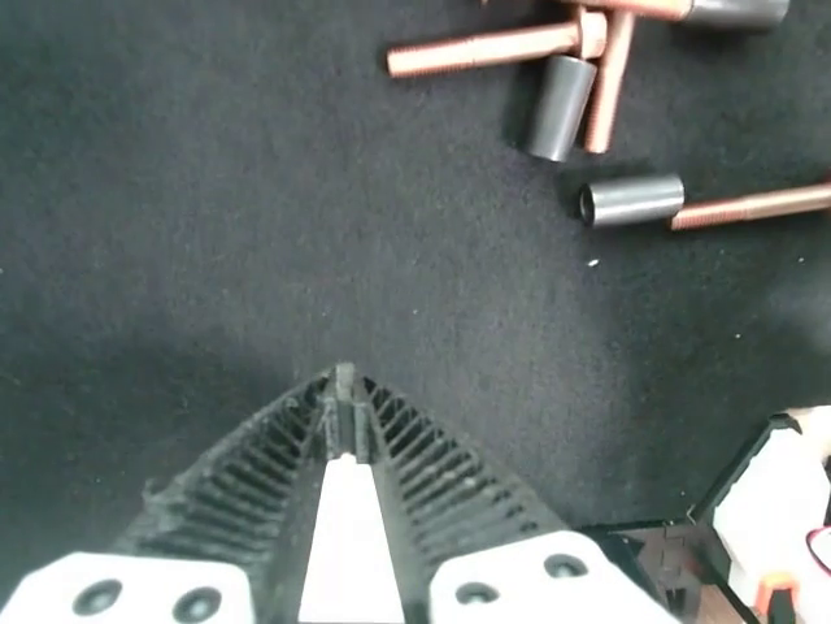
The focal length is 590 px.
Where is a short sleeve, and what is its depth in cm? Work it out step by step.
Pixel: (561, 107)
Opposite edges: (537, 102), (581, 114)
Size in pixels = √((581 − 537)² + (114 − 102)²) = 46 px
Real size ≈ 1.6 cm
Depth = focal length × real size ÷ size in pixels = 590 × 1.6 ÷ 46 = 20.5 cm
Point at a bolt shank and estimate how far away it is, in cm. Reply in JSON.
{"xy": [609, 78], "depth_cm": 21.4}
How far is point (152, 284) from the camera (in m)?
0.234
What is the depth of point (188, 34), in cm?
21.5
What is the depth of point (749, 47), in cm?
21.9
